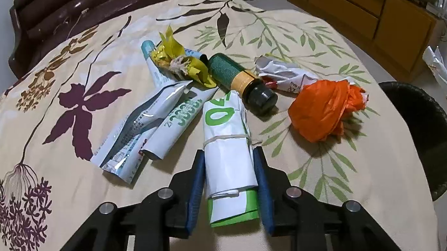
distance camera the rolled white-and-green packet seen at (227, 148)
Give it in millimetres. That's 108 mm.
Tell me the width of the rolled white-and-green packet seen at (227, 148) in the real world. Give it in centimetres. Approximately 2.6 cm.
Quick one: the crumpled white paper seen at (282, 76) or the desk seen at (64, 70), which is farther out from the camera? The desk is deeper.
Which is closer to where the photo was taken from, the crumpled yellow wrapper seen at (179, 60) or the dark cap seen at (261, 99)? The dark cap, I think.
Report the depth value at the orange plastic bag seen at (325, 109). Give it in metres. The orange plastic bag seen at (325, 109) sits about 0.113 m away.
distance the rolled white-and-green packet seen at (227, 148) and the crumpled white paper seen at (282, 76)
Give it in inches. Estimated: 3.3 in.
